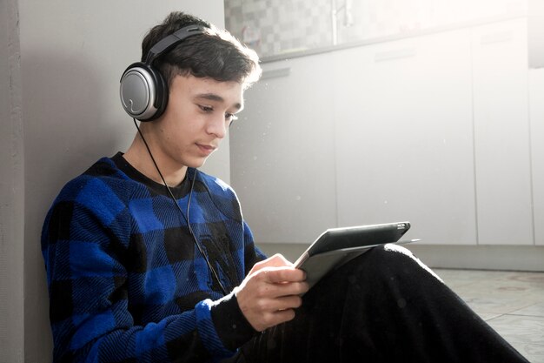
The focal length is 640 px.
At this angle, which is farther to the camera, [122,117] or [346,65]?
[346,65]

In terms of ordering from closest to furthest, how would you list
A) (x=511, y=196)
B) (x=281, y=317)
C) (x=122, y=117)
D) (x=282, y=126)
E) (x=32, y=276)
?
(x=281, y=317) → (x=32, y=276) → (x=122, y=117) → (x=511, y=196) → (x=282, y=126)

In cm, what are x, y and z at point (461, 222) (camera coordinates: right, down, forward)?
(82, 18, 277)

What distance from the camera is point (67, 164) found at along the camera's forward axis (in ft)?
3.54

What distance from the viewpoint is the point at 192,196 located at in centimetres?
110

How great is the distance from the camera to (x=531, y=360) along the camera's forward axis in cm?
136

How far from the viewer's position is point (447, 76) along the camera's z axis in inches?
109

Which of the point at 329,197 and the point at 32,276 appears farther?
the point at 329,197

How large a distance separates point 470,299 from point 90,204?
1577mm

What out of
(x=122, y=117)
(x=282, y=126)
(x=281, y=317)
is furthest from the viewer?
(x=282, y=126)

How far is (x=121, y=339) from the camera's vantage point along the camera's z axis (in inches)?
31.7

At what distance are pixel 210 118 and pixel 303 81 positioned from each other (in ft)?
7.03

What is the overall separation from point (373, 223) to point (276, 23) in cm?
164

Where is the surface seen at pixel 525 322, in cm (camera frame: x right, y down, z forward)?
(70, 39, 175)

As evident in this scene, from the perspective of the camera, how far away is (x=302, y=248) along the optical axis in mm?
3264

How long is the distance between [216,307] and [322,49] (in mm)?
2385

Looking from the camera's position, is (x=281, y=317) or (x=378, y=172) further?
(x=378, y=172)

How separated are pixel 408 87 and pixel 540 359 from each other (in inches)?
66.3

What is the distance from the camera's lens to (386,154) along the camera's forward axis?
2.92 metres

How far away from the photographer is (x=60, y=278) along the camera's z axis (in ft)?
2.78

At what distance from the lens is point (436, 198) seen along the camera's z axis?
2.82 meters

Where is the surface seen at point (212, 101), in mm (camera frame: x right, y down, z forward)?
(-96, -129, 1023)

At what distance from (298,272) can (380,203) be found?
7.33 ft
